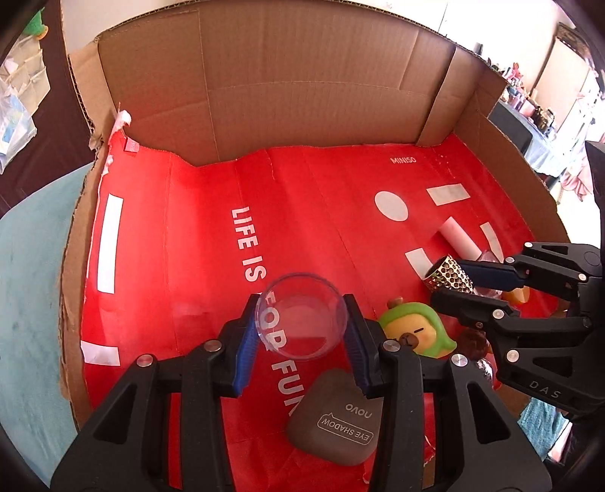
### Estimate the camera's range to the cardboard box located at <287, 79>.
about 13.8 centimetres

### Estimate the camera's range to the point at <490, 159>.
about 19.1 centimetres

### Estimate the camera's range to the grey eye shadow case located at <338, 420>.
about 8.4 centimetres

